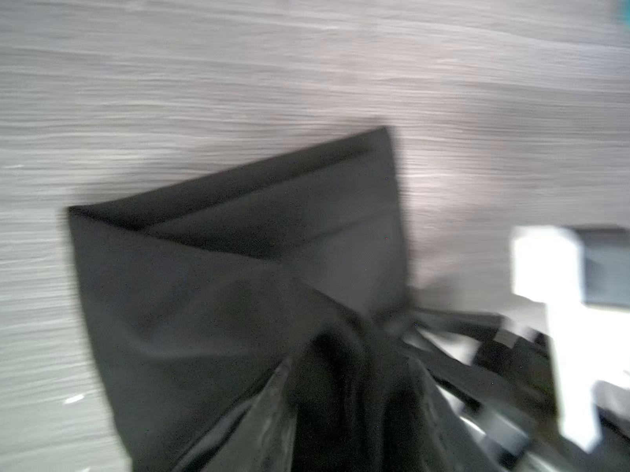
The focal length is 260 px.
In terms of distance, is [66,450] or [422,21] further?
[66,450]

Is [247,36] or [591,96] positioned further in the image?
[591,96]

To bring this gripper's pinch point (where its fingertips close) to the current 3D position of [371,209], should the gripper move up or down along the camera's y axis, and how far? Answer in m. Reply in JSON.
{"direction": "up", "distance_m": 0.067}

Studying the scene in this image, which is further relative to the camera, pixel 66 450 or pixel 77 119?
pixel 66 450

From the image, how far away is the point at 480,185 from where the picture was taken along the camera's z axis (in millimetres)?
201

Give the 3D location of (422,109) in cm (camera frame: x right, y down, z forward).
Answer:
(8.0, -8.8, 18.6)

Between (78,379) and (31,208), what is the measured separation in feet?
0.353

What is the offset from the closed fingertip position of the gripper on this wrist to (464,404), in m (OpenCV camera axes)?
(0.064, 0.033, 0.032)

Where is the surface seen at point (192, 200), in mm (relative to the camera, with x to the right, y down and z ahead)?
(-79, -23, 183)

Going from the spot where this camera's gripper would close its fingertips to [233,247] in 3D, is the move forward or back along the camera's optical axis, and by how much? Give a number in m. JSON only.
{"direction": "forward", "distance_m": 0.093}

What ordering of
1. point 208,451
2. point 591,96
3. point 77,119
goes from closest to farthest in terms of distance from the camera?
point 208,451, point 77,119, point 591,96

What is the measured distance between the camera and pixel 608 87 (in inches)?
7.69

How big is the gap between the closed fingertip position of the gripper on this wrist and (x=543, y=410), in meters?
0.111

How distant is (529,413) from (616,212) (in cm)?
23.3

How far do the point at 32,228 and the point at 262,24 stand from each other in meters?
0.181

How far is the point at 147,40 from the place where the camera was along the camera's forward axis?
0.545ft

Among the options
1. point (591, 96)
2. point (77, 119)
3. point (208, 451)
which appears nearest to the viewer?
point (208, 451)

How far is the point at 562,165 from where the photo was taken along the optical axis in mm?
204

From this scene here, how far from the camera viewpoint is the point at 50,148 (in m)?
0.173

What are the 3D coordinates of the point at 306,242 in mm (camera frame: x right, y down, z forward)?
(-5, 4, 194)

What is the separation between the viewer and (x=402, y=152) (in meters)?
0.190

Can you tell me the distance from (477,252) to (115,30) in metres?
0.286

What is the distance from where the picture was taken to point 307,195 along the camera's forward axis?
18.7 centimetres

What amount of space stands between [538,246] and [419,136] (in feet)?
0.367

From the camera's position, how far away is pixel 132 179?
179 mm

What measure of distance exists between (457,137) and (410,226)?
0.074 metres

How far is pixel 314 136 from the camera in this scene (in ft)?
0.601
